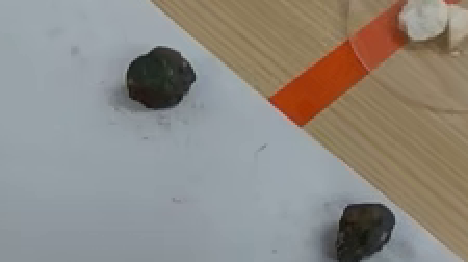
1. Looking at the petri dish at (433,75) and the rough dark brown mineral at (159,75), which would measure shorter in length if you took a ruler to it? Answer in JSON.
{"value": "rough dark brown mineral"}
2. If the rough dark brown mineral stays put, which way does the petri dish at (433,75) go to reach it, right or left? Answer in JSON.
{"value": "left"}
